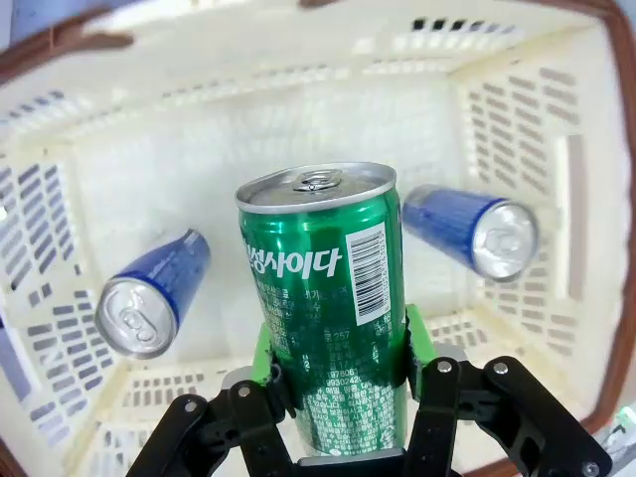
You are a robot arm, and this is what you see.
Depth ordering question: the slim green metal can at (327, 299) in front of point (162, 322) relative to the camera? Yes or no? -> yes
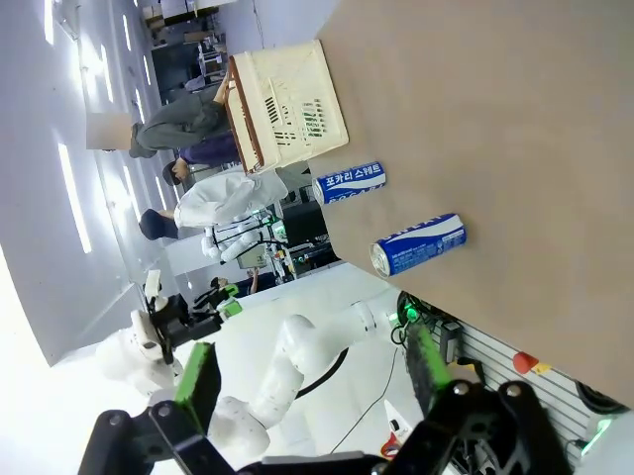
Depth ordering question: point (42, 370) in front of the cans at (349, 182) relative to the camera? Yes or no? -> no
